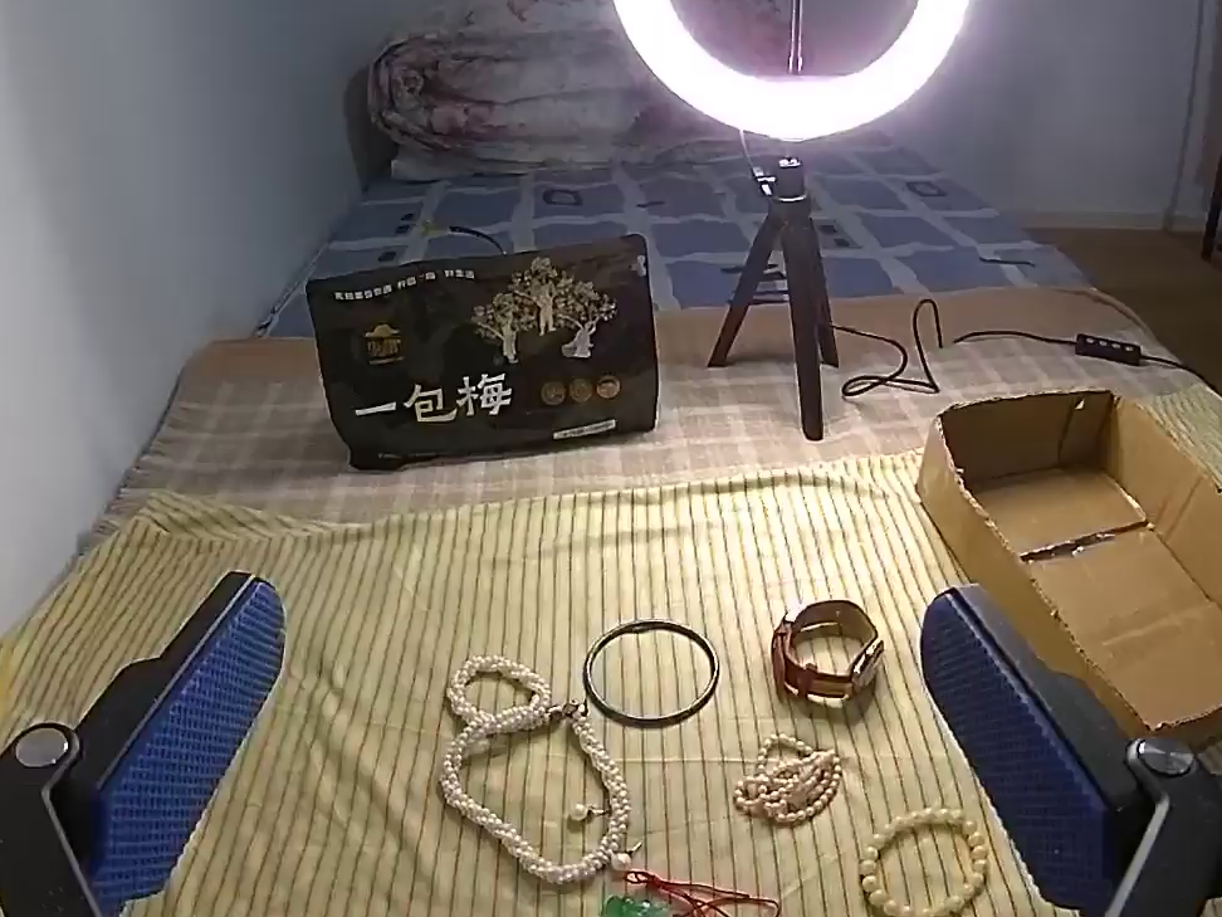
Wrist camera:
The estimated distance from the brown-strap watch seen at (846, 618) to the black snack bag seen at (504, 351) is 0.290 m.
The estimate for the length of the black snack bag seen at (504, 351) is 0.238 m.
